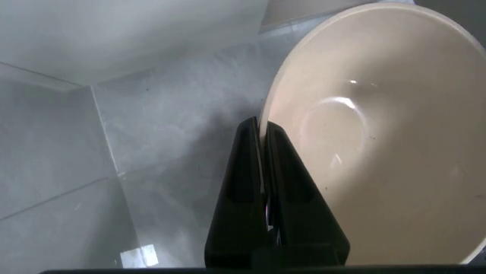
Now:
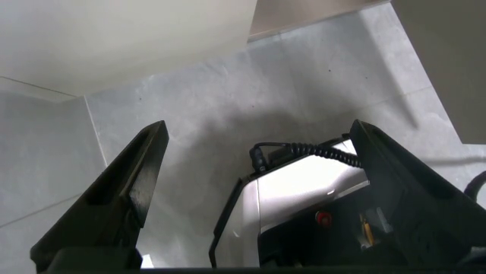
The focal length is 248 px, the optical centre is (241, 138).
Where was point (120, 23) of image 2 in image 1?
[129, 10]
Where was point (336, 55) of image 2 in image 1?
hidden
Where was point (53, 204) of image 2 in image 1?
[59, 195]
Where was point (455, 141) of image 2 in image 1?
hidden
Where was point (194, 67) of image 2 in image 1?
[202, 58]
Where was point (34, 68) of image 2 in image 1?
[40, 56]
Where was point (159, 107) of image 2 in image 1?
[166, 99]
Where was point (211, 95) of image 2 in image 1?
[219, 87]
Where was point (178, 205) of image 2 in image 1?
[183, 198]
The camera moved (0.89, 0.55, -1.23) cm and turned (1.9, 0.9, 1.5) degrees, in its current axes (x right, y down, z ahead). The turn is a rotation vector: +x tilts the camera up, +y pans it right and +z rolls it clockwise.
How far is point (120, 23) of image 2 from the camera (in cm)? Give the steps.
Match in image 1: (129, 10)
Lens distortion: small
Without the rotation = (129, 10) rotated by (-1.9, -0.9, -1.5) degrees = (123, 22)
Parallax in x = 123 - 120 = 3 px, too small to triangulate
Depth ≈ 30.2 cm
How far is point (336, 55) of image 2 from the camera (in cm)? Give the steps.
Match in image 1: hidden, so can't triangulate
Depth ≈ 69.1 cm
